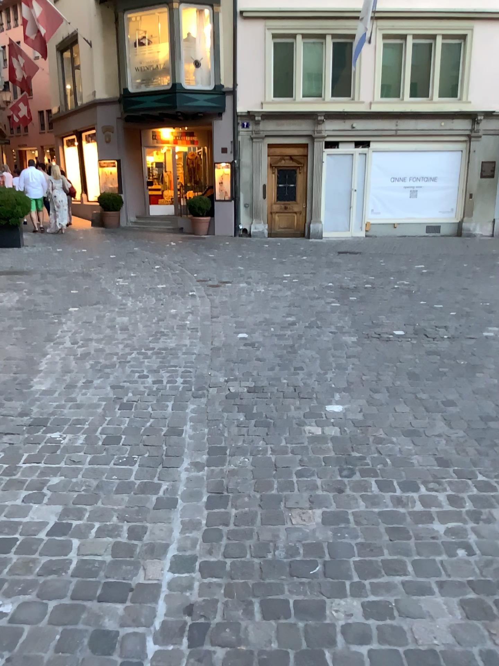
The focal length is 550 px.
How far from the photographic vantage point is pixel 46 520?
2.16 meters

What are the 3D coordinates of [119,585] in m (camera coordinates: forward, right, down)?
(1.82, -0.42, 0.85)

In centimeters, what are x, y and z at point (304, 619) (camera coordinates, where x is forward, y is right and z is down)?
(167, 17, 89)

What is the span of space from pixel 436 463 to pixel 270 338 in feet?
7.54

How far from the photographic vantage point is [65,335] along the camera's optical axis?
466 centimetres

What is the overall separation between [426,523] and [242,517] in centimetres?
71

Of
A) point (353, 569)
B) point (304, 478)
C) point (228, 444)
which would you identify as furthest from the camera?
point (228, 444)

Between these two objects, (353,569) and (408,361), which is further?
(408,361)

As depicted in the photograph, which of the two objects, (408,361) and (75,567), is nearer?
(75,567)

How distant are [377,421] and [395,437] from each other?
210 millimetres

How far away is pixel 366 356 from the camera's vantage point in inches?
165

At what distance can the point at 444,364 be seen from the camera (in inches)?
157

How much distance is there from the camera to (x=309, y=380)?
3715 millimetres

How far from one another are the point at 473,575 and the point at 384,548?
0.30m

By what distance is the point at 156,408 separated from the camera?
10.7 ft

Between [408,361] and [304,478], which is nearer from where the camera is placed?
[304,478]

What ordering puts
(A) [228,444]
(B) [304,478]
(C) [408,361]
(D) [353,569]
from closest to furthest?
(D) [353,569] < (B) [304,478] < (A) [228,444] < (C) [408,361]

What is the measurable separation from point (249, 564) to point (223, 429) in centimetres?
113

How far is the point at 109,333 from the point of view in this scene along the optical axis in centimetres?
476

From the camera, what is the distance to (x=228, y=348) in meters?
4.41

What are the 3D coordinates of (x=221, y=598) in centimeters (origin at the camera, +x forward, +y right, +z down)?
(176, -9, 87)

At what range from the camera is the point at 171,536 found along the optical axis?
208 cm

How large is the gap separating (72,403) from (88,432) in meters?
0.43
